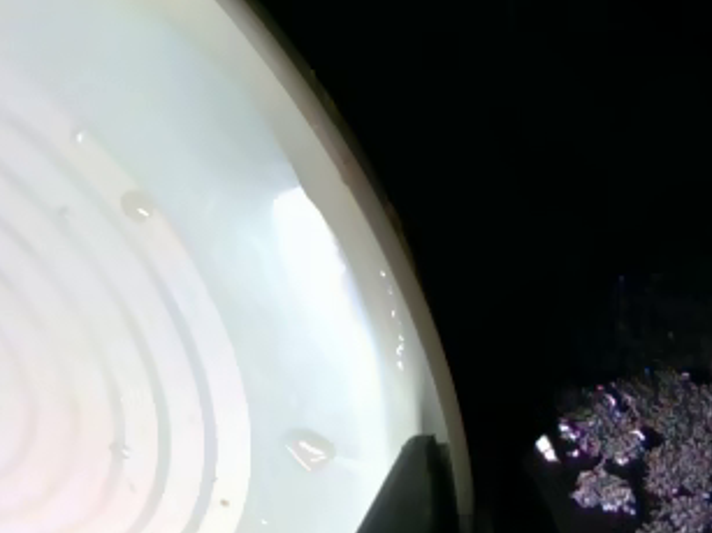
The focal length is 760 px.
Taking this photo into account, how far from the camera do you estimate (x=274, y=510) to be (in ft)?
0.376

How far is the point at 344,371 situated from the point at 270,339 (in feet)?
0.035

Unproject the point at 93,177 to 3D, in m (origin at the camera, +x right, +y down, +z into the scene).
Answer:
(-0.032, -0.011, 0.098)

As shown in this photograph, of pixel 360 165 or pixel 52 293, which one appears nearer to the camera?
pixel 360 165

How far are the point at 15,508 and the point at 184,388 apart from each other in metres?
0.046

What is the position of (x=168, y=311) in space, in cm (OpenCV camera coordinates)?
(-2.4, 0.6, 10.4)

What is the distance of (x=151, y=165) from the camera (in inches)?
3.69

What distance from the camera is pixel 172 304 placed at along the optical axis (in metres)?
0.103

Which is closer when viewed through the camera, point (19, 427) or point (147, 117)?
point (147, 117)

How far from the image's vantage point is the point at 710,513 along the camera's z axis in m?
0.096

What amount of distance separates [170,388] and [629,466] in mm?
64

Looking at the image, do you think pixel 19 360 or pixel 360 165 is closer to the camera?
pixel 360 165

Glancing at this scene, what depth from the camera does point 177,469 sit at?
118 mm

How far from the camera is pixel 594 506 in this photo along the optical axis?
10.1cm

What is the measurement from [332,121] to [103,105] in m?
0.029

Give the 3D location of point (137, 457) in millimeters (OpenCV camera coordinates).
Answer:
(-32, 28, 119)

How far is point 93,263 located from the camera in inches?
4.10

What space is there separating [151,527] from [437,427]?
0.056 meters

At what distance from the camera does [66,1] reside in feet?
0.289

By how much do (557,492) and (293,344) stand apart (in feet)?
0.135

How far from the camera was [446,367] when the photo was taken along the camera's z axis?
0.093 meters
